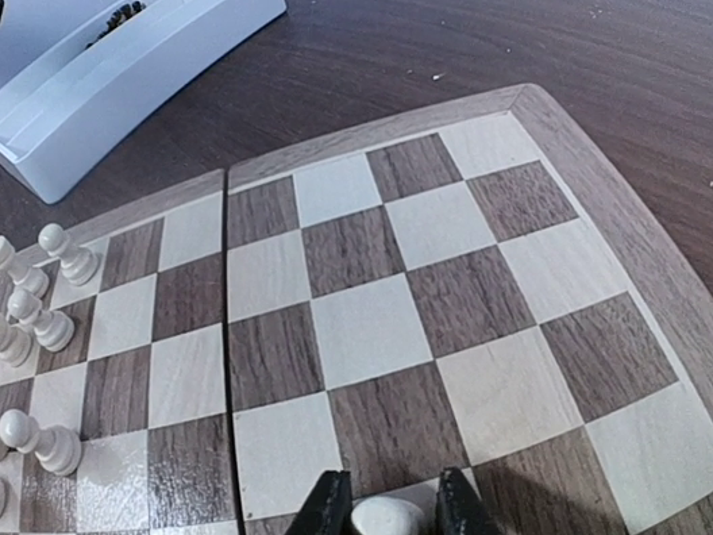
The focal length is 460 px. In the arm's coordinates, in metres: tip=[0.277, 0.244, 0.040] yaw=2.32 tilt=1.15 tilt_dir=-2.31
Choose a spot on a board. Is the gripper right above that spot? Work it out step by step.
Board: pixel (400, 299)
Spot straight below the gripper: (397, 495)
Offset right in the image ≈ 0.002 m
Offset up in the image ≈ 0.056 m
Image right, in the arm's axes = (cos(yaw), sin(yaw)) = (cos(2.32), sin(2.32)) = (-0.681, 0.732)
Image up, in the arm's axes = (-sin(yaw), cos(yaw)) = (-0.732, -0.681)
Move = offset right × image right + offset up × image up = 0.002 × (-0.681, 0.732) + 0.056 × (-0.732, -0.681) = (-0.042, -0.037) m
New position = tip + move = (0.277, 0.244) + (-0.042, -0.037) = (0.235, 0.207) m
Distance to move = √((-0.042)² + (-0.037)²) = 0.056 m
Lined up (within 0.02 m)? 0.056 ≥ 0.02, so no
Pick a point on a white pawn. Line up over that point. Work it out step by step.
White pawn: pixel (56, 443)
Spot straight below the gripper: (397, 495)
Offset right in the image ≈ -0.104 m
Offset up in the image ≈ 0.005 m
Image right, in the arm's axes = (cos(yaw), sin(yaw)) = (cos(2.32), sin(2.32)) = (-0.681, 0.732)
Image up, in the arm's axes = (-sin(yaw), cos(yaw)) = (-0.732, -0.681)
Move = offset right × image right + offset up × image up = -0.104 × (-0.681, 0.732) + 0.005 × (-0.732, -0.681) = (0.067, -0.080) m
New position = tip + move = (0.277, 0.244) + (0.067, -0.080) = (0.344, 0.164) m
Distance to move = √(0.067² + (-0.080)²) = 0.104 m
Lined up already (within 0.02 m)? 0.104 ≥ 0.02, so no
